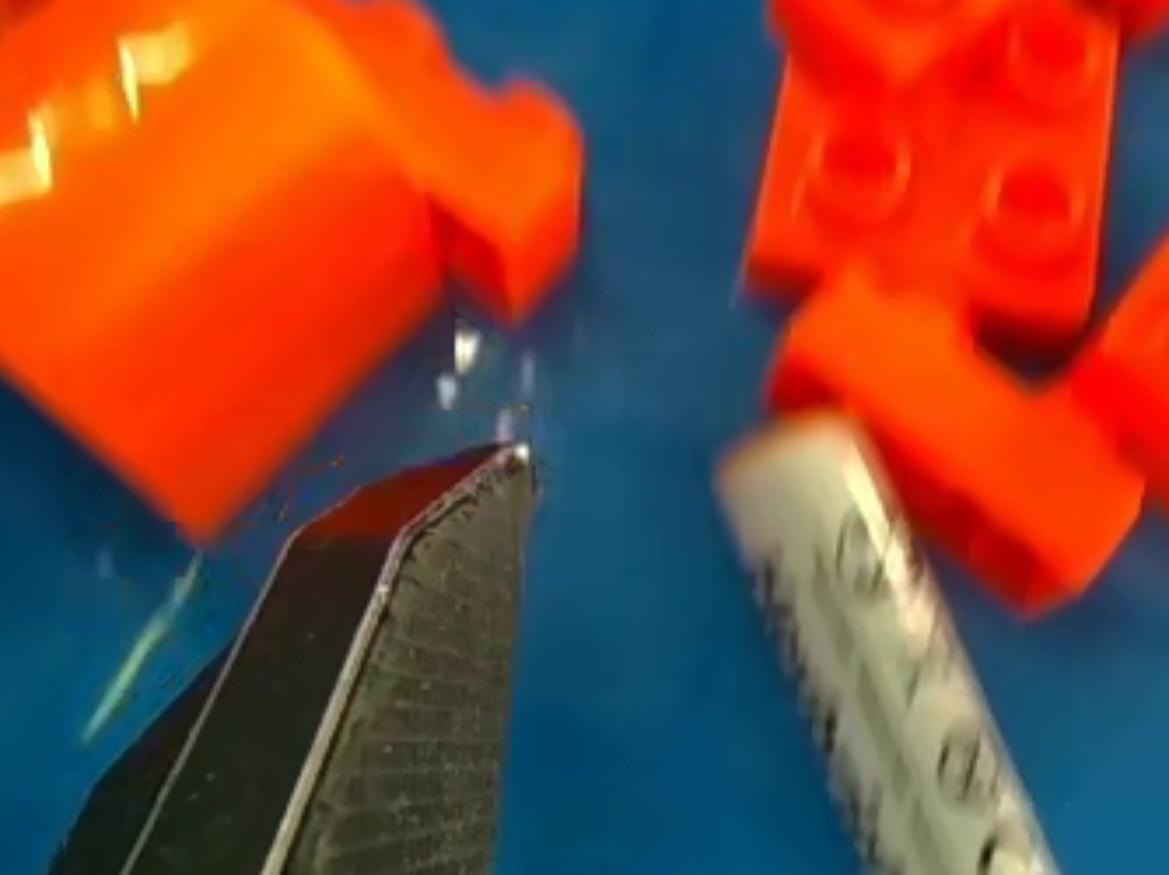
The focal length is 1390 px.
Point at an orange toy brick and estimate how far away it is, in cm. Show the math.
Pixel: (964, 442)
Opposite edges: (805, 303), (1108, 563)
Span in pixels = sqrt((1108 - 805)^2 + (563 - 303)^2) = 399 px
Real span ≈ 3.3 cm
Distance = focal length * real span / span in pixels = 1390 * 3.3 / 399 = 11.5 cm
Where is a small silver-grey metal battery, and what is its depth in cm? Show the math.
Pixel: (894, 729)
Opposite edges: (821, 753), (981, 691)
Span in pixels = sqrt((981 - 821)^2 + (753 - 691)^2) = 172 px
Real span ≈ 1.4 cm
Distance = focal length * real span / span in pixels = 1390 * 1.4 / 172 = 11.3 cm
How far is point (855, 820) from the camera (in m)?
0.11
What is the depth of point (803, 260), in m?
0.12
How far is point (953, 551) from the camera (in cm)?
12.3
